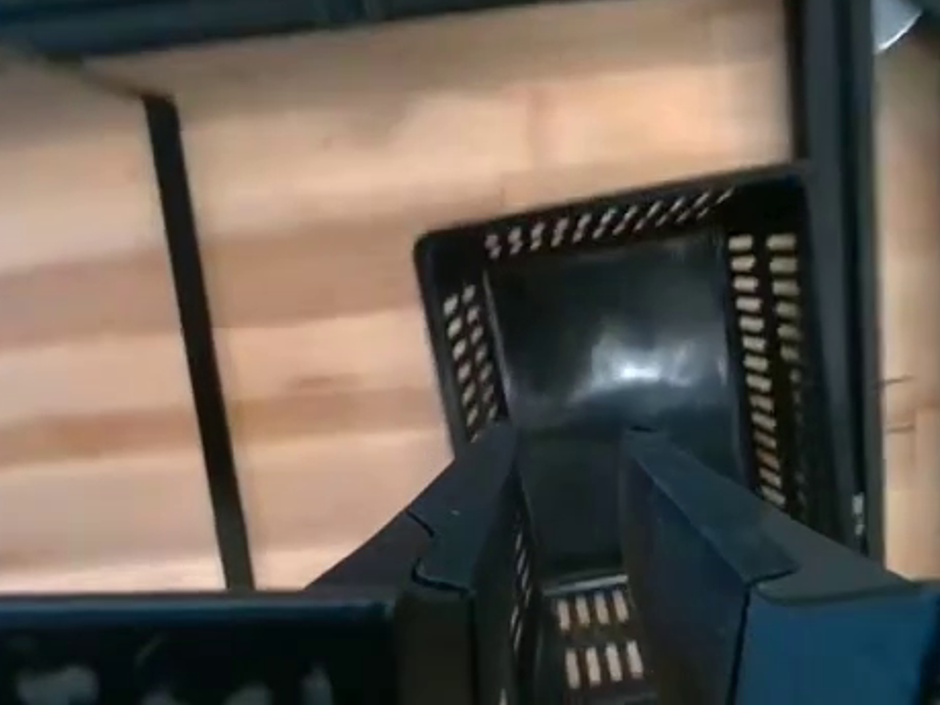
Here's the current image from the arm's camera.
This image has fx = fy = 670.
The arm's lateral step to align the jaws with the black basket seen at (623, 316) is 0.032 m to the right.
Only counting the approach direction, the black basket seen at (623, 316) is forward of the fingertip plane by 0.132 m.
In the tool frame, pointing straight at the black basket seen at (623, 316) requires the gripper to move down.
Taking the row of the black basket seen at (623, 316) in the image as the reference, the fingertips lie below it.
